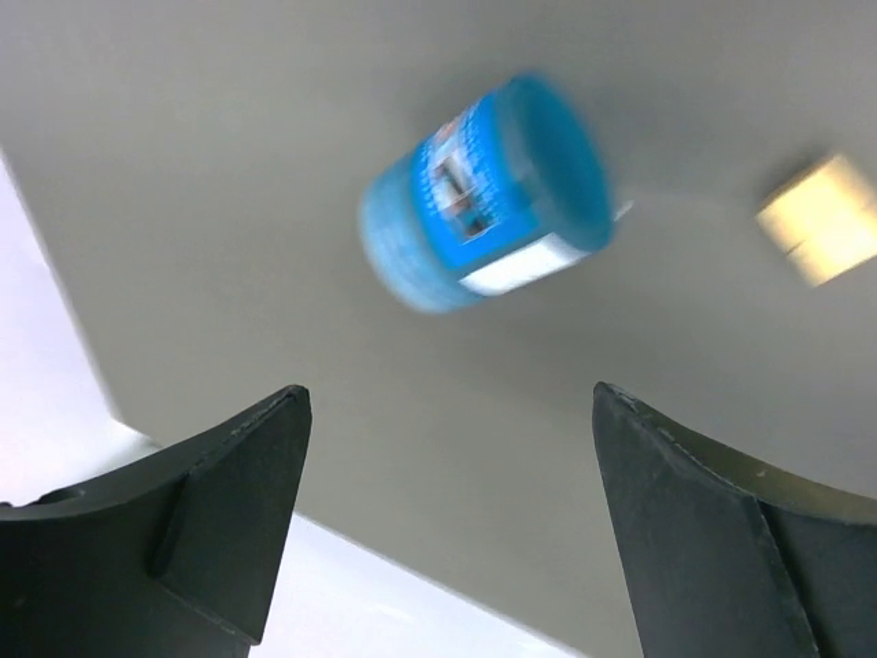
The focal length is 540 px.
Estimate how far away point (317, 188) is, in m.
0.281
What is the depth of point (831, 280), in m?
0.186
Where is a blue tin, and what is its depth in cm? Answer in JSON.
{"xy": [480, 192], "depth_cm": 16.4}
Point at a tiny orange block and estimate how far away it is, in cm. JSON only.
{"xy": [822, 221], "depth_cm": 16.8}
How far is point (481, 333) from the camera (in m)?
0.275
